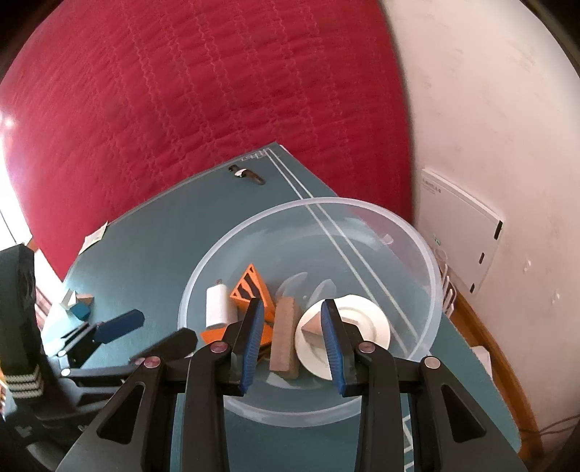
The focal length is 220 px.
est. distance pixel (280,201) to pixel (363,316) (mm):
243
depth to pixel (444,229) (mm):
713
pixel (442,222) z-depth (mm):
715
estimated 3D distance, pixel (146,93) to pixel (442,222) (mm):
1100
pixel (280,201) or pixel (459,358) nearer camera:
pixel (459,358)
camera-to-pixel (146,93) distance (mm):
438
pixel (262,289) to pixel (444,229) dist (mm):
817
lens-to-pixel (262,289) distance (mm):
184
